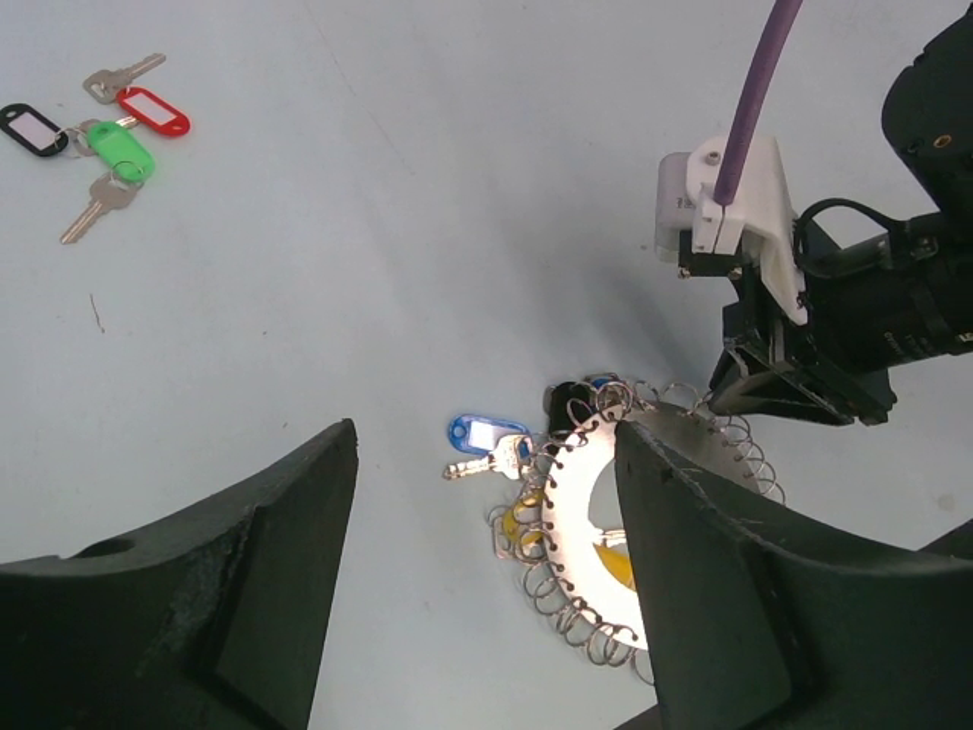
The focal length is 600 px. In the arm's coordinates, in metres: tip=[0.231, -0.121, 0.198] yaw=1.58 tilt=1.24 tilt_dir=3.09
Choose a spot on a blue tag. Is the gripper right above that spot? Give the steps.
Blue tag: at (475, 434)
Spot straight below the gripper: (436, 522)
Error right in the picture ≈ 0.021 m
Error up in the picture ≈ 0.049 m
Picture right, in the arm's axes = (cos(yaw), sin(yaw)) = (cos(1.58), sin(1.58)) = (-0.009, 1.000)
Picture up, in the arm's axes = (-sin(yaw), cos(yaw)) = (-1.000, -0.009)
Move = error right * picture right + error up * picture up = 0.021 * (-0.009, 1.000) + 0.049 * (-1.000, -0.009) = (-0.049, 0.021) m
New position = tip + move = (0.231, -0.121) + (-0.049, 0.021) = (0.182, -0.100) m
Distance to move = sqrt((-0.049)^2 + 0.021^2) = 0.053 m
Lined up (within 0.02 m)? 0.053 >= 0.02, so no
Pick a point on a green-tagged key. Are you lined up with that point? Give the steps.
Green-tagged key: at (129, 160)
Spot straight below the gripper: (436, 522)
Error right in the picture ≈ -0.191 m
Error up in the picture ≈ 0.209 m
Picture right, in the arm's axes = (cos(yaw), sin(yaw)) = (cos(1.58), sin(1.58)) = (-0.009, 1.000)
Picture up, in the arm's axes = (-sin(yaw), cos(yaw)) = (-1.000, -0.009)
Move = error right * picture right + error up * picture up = -0.191 * (-0.009, 1.000) + 0.209 * (-1.000, -0.009) = (-0.207, -0.193) m
New position = tip + move = (0.231, -0.121) + (-0.207, -0.193) = (0.024, -0.314) m
Distance to move = sqrt((-0.207)^2 + (-0.193)^2) = 0.283 m
Lined up (within 0.02 m)? 0.283 >= 0.02, so no
